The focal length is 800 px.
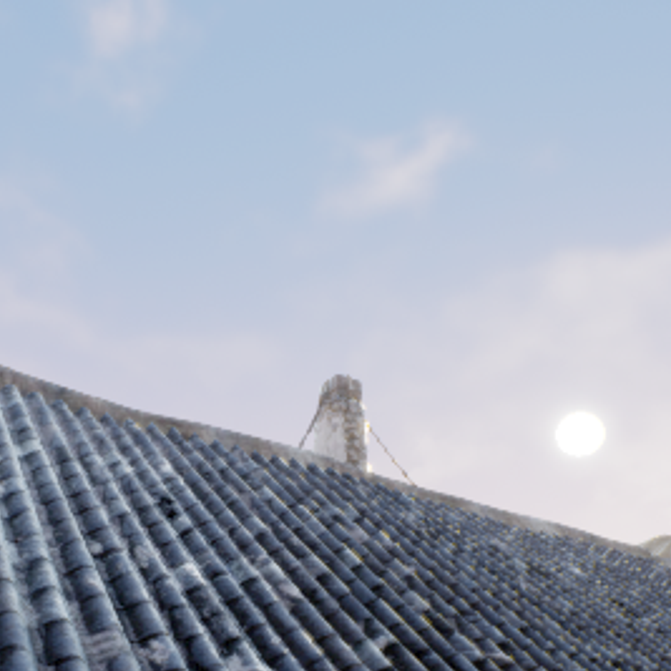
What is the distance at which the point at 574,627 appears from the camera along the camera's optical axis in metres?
5.13

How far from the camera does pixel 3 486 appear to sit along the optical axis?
373 centimetres

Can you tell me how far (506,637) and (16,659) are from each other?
309cm

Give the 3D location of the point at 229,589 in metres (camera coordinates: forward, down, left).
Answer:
(3.53, 1.19, 0.48)

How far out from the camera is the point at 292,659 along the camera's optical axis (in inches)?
119

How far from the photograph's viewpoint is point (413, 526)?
6.10m

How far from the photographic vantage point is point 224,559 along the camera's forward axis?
13.1 ft

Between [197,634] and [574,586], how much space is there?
4283 millimetres

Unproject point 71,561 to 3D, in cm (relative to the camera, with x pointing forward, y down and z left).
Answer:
(315, 96, 111)

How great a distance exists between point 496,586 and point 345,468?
204 cm

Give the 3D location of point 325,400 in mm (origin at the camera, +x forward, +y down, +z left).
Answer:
(12447, 1140, 198)

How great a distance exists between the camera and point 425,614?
4.30 metres

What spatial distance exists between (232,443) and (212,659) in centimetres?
381

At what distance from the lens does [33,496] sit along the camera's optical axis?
3.79m

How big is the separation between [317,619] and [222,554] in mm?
719

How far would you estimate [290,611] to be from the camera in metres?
3.65

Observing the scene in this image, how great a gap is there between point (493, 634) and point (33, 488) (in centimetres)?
263

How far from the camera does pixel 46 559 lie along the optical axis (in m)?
3.02
